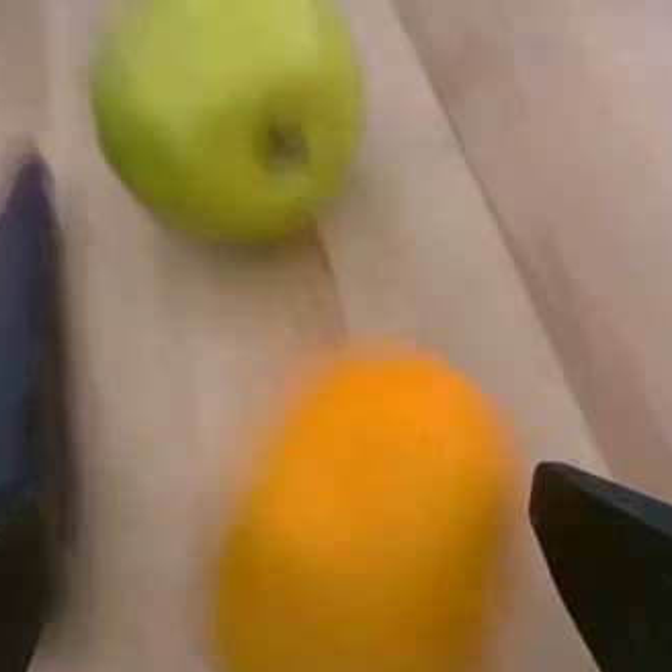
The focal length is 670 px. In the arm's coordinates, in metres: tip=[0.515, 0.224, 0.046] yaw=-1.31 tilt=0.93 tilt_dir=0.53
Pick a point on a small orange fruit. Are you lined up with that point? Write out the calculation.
Small orange fruit: at (365, 535)
Where the gripper would land if it went straight down: (309, 489)
Error right in the image ≈ 0.008 m
Error up in the image ≈ -0.008 m
Image right, in the arm's axes = (cos(yaw), sin(yaw)) = (cos(-1.31), sin(-1.31)) = (0.258, -0.966)
Image up, in the arm's axes = (-sin(yaw), cos(yaw)) = (0.966, 0.258)
Move = error right × image right + error up × image up = 0.008 × (0.258, -0.966) + (-0.008) × (0.966, 0.258) = (-0.006, -0.010) m
Target = tip + move = (0.515, 0.224) + (-0.006, -0.010) = (0.509, 0.214) m
Length of the move = √((-0.006)² + (-0.010)²) = 0.012 m
Lined up (within 0.02 m)? 0.012 < 0.02, so yes
